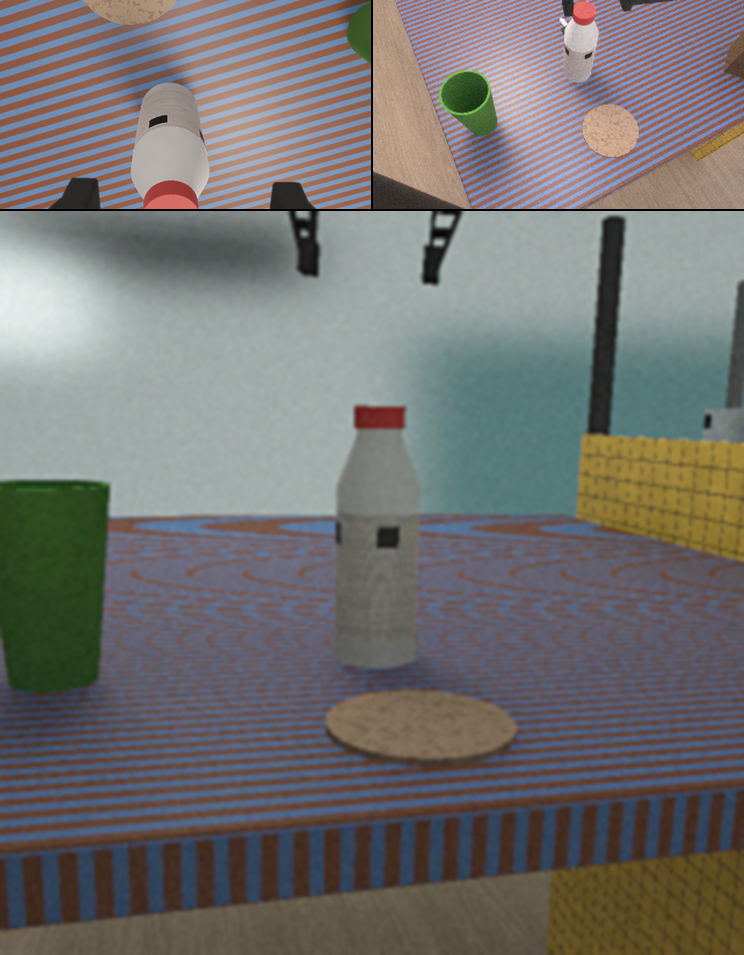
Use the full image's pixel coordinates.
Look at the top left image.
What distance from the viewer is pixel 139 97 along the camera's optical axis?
13.12 inches

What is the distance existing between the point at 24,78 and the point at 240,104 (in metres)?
0.186

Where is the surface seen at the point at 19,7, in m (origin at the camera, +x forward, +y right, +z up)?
(0.301, -0.130, 0.076)

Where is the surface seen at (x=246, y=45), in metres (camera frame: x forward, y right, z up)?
(0.321, 0.050, 0.049)

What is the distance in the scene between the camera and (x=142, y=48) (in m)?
0.318

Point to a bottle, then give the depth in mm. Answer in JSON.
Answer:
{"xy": [169, 162], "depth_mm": 218}

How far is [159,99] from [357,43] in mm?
159

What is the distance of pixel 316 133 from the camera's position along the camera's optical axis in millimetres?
354

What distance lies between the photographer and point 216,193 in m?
0.373

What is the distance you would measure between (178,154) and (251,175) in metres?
0.164

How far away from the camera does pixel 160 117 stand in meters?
0.262

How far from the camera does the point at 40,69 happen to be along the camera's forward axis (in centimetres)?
32.0

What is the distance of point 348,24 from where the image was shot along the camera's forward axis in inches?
12.50

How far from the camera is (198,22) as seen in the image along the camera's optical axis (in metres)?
0.312
